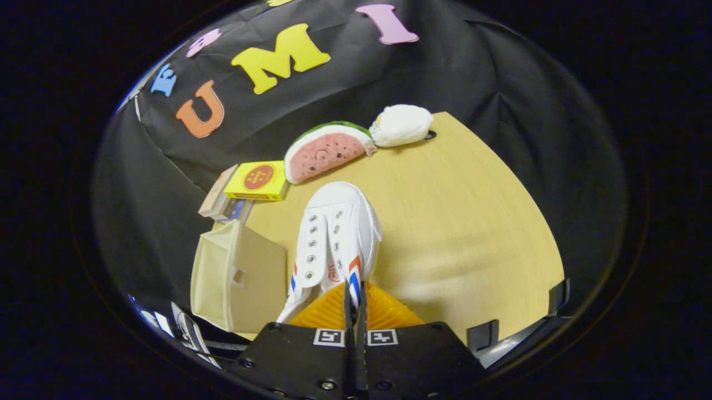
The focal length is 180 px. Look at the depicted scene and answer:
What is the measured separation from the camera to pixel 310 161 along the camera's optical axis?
1.657ft

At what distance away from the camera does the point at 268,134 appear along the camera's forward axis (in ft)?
2.252

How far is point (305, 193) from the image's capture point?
1.750 feet

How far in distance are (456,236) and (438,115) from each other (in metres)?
0.605

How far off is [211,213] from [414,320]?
0.780 m

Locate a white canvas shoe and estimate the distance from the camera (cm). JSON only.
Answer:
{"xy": [334, 239], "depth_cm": 15.5}

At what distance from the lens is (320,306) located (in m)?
0.097

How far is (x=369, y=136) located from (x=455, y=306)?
21.18 inches

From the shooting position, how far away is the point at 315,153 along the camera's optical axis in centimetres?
49.4

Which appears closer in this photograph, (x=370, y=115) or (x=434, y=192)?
(x=434, y=192)

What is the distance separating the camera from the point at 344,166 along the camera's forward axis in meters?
0.555

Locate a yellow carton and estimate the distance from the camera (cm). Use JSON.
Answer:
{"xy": [257, 180], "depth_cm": 56.5}

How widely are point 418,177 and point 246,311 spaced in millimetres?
508

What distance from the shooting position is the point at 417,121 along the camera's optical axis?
1.403 ft

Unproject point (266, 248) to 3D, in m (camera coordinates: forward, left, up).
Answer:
(0.354, 0.213, -0.116)

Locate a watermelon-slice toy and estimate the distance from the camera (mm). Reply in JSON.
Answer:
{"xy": [326, 150], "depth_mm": 494}

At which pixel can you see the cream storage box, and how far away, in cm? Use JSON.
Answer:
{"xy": [240, 278], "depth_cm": 24.8}

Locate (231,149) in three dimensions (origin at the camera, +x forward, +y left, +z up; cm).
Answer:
(69.8, 66.8, 31.9)

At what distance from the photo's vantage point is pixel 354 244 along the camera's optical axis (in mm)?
144

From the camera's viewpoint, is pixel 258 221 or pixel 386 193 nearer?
pixel 386 193

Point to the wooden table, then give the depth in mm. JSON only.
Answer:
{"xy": [473, 222], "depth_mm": 299}

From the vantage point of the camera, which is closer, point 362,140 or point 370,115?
point 362,140
